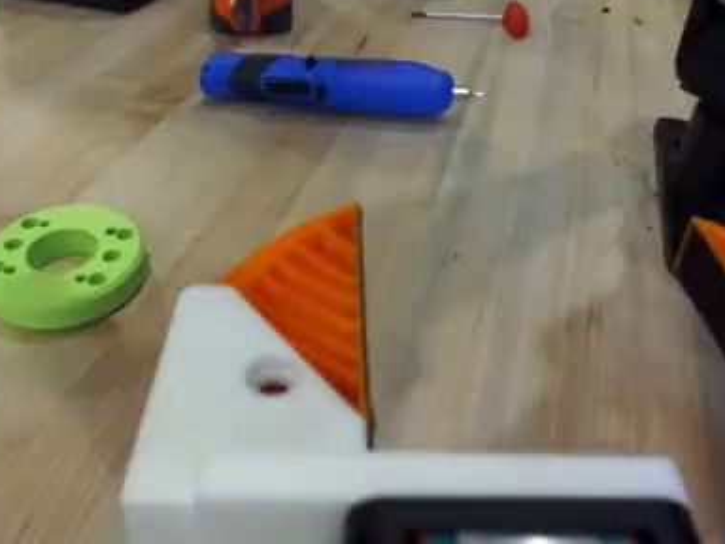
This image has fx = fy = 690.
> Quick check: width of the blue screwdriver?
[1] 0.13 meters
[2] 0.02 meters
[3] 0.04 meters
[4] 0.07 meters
[3] 0.04 meters
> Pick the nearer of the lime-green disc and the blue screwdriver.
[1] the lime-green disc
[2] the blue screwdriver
[1] the lime-green disc
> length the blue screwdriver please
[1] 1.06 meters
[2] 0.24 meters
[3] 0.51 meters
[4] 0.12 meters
[2] 0.24 meters
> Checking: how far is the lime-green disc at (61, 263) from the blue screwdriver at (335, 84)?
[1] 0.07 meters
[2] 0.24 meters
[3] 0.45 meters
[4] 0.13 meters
[2] 0.24 meters
